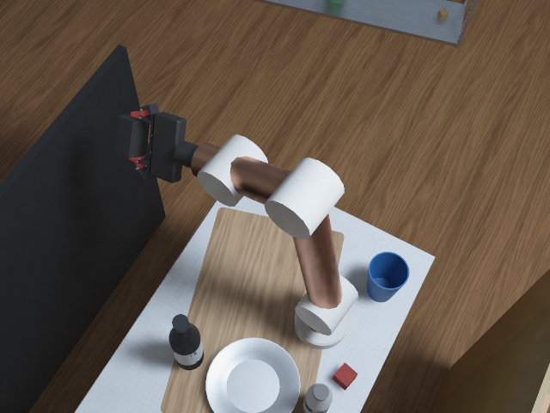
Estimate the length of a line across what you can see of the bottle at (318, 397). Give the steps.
Actual size ~ 5.1 cm
Edges: (305, 397), (332, 397)
Size in the image = 332 - 305 = 27 px
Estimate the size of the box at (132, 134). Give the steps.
Actual size ~ 7.9 cm
Edges: (130, 158), (134, 118)
Size in the image = sqrt((134 - 130)**2 + (158 - 118)**2) = 40 px
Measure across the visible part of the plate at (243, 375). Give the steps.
Actual size ~ 18.8 cm
Edges: (207, 375), (298, 375)
Size in the image = 298 - 207 = 91 px
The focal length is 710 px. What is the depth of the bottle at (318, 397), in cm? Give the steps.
Distance = focal length * actual size / size in the image = 710 * 5.1 / 27 = 134.1 cm
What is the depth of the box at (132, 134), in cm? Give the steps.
Distance = focal length * actual size / size in the image = 710 * 7.9 / 40 = 140.2 cm
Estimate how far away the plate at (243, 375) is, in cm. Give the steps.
Distance = focal length * actual size / size in the image = 710 * 18.8 / 91 = 146.7 cm
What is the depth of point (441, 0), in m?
2.790
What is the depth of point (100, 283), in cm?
208.5
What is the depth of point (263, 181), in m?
1.153
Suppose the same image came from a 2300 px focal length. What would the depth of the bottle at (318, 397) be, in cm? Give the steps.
Distance = focal length * actual size / size in the image = 2300 * 5.1 / 27 = 434.4 cm
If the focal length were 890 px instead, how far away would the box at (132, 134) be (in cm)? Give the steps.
Distance = focal length * actual size / size in the image = 890 * 7.9 / 40 = 175.8 cm
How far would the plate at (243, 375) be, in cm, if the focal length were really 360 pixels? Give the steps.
Distance = focal length * actual size / size in the image = 360 * 18.8 / 91 = 74.4 cm
